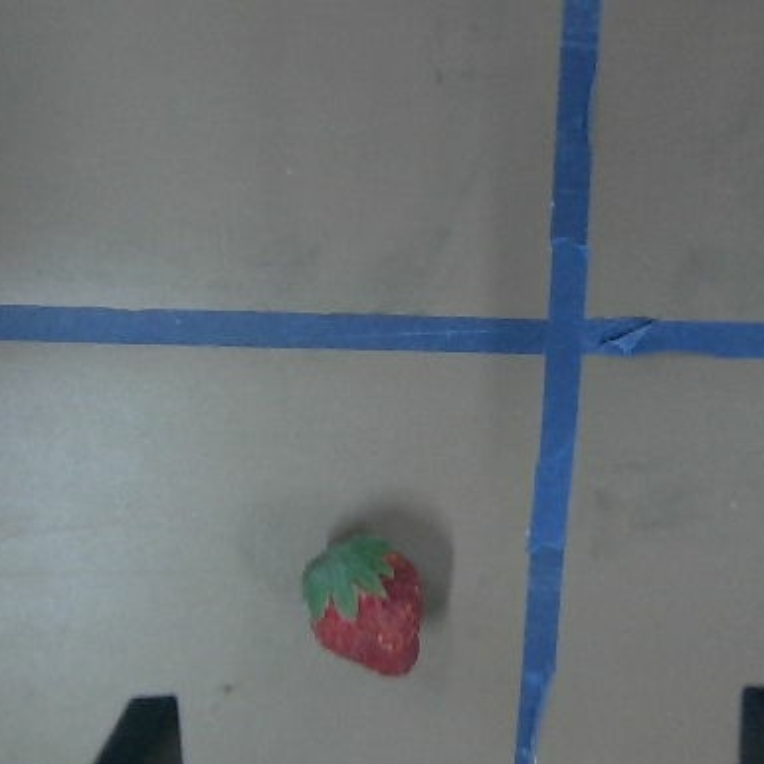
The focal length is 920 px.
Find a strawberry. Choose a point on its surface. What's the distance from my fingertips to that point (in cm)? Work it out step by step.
Where the fingertips would meet: at (454, 714), depth ≈ 16.0 cm
Strawberry: at (363, 588), depth ≈ 23.9 cm
Forward = object depth - fingertip depth = 23.9 - 16.0 = 7.9 cm
Right of the fingertips ≈ -1.8 cm
Down from the fingertips ≈ -0.4 cm
Total distance = √(forward² + right² + down²) = √(7.9² + (-1.8)² + (-0.4)²) = 8.1 cm
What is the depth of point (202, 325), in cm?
25.2
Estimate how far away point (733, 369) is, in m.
0.255
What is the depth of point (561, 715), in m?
0.277
